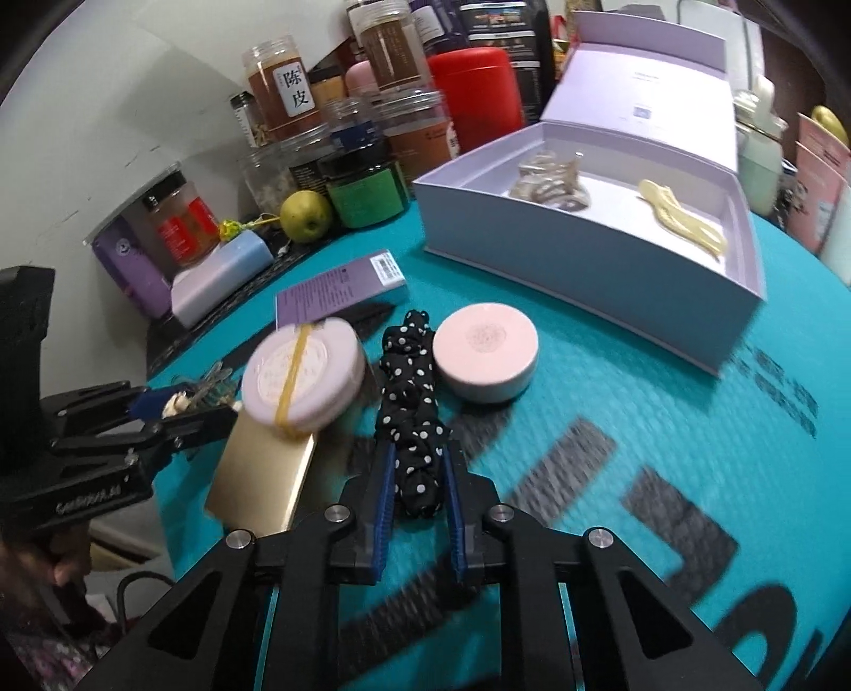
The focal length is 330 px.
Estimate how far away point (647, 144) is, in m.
0.209
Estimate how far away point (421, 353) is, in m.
0.156
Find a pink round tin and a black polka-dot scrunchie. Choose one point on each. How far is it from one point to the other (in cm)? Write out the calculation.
Pink round tin: pixel (485, 359), depth ≈ 14.2 cm
Black polka-dot scrunchie: pixel (410, 404), depth ≈ 13.4 cm
Offset across the image ≈ 3.8 cm
Depth offset = 14.2 - 13.4 = 0.8 cm
Total distance = √(offset across the image² + depth offset²) = √(3.8² + 0.8²) = 3.9 cm
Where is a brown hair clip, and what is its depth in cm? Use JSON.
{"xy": [551, 184], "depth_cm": 21.9}
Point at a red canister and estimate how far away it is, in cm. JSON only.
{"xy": [474, 101], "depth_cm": 26.0}
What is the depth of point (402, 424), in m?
0.127
